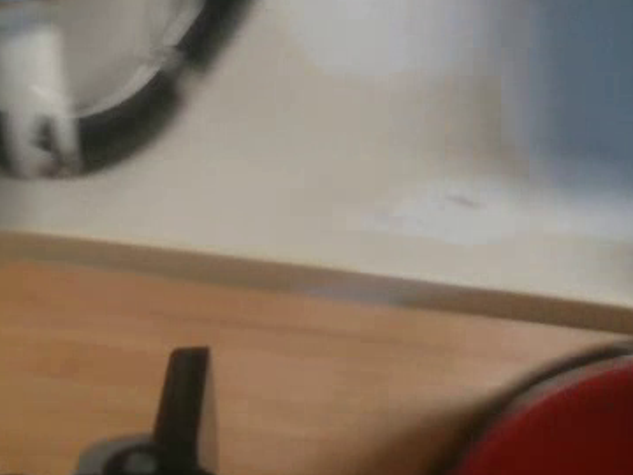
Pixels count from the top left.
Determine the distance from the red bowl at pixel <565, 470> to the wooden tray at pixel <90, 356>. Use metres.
0.133 metres
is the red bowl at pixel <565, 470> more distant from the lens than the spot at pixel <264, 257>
no
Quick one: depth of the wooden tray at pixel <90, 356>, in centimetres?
30.7 centimetres
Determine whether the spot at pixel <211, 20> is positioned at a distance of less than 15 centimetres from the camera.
no
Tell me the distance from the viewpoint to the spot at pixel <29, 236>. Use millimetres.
309 millimetres
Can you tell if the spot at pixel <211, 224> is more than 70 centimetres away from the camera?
no
